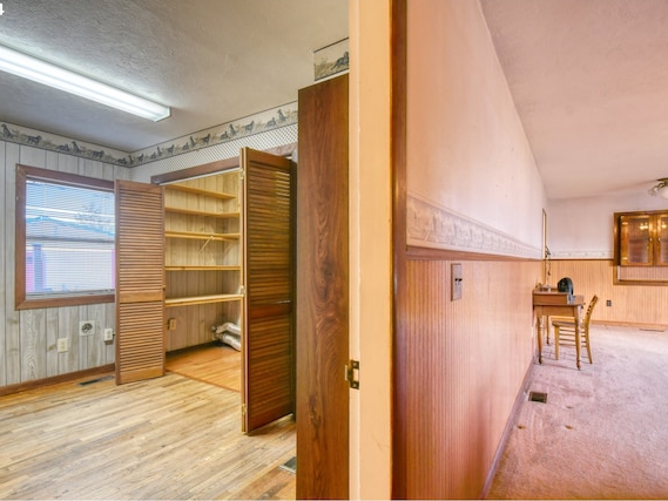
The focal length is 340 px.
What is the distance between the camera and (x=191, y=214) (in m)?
4.38

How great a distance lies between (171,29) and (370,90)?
1624mm

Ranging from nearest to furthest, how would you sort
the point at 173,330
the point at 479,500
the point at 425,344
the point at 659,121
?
the point at 425,344 → the point at 479,500 → the point at 659,121 → the point at 173,330

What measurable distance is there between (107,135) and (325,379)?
354 cm

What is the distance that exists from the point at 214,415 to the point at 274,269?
1258 mm

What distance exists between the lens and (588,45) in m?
1.89

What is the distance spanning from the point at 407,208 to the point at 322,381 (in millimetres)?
765

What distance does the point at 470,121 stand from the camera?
4.73 feet

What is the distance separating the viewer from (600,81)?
230 centimetres

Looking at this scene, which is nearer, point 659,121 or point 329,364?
point 329,364

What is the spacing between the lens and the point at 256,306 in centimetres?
235

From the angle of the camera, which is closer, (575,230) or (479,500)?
(479,500)

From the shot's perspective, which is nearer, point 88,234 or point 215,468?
point 215,468

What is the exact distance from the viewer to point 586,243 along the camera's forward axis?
21.9 ft

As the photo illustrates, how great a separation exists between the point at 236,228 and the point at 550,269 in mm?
6106

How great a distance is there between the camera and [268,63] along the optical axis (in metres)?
2.20

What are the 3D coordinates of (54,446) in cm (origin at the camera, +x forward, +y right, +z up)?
(217, -182, -128)

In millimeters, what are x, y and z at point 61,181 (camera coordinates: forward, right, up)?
(3379, -2769, 703)

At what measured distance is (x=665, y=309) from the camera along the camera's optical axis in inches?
236

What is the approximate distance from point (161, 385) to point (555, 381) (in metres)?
3.85

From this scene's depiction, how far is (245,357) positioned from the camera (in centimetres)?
231

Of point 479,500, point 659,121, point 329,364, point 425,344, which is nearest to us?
point 425,344

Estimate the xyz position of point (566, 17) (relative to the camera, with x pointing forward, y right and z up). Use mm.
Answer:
(1664, 1120, 1127)
